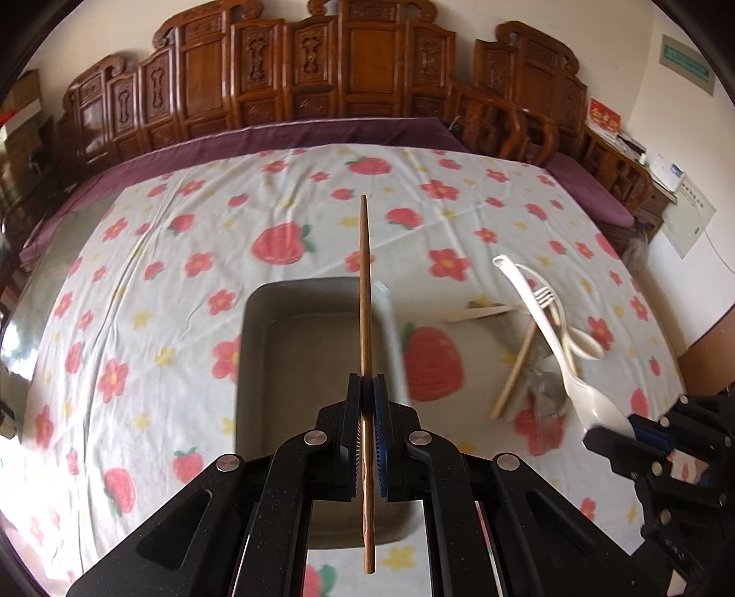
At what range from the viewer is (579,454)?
20.4 centimetres

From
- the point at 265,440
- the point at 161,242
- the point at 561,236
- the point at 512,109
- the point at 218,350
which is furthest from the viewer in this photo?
the point at 512,109

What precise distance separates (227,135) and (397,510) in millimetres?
1217

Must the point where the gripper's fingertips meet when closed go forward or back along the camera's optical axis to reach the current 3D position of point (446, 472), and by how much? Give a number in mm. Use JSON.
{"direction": "back", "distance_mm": 67}

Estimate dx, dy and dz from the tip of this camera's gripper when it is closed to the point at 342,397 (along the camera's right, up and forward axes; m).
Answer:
(-0.021, -0.039, 0.107)

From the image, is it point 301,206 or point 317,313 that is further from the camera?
point 301,206

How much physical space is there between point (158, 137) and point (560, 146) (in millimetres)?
1969

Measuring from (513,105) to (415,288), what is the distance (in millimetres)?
679

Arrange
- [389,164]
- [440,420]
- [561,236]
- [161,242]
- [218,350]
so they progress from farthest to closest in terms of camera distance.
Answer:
[389,164] → [561,236] → [161,242] → [218,350] → [440,420]

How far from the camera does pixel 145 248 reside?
0.332 metres

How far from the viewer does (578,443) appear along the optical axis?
0.212 metres

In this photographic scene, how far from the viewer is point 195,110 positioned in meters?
0.806

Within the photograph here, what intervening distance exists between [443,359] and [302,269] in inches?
7.23

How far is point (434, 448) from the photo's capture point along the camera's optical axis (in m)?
0.073

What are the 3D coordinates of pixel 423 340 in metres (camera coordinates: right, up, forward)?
(0.055, -0.027, 0.274)

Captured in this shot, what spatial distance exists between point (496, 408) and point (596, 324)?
22.3 cm

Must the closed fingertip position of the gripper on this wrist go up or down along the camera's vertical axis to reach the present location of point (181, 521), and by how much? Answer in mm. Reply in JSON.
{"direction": "down", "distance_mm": 16}

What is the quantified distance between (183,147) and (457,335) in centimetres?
121.2

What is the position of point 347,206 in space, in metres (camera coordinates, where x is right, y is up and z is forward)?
(-0.028, 0.154, 0.390)

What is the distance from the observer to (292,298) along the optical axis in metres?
0.252

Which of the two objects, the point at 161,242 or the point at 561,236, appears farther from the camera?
the point at 561,236

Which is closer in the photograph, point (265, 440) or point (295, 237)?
point (265, 440)

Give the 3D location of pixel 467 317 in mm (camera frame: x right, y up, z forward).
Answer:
(109, -5, 292)

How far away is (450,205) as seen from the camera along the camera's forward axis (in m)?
0.411

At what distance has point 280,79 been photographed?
79.7 centimetres

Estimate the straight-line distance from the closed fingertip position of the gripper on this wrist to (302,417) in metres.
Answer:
0.120

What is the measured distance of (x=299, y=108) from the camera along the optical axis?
90.7 centimetres
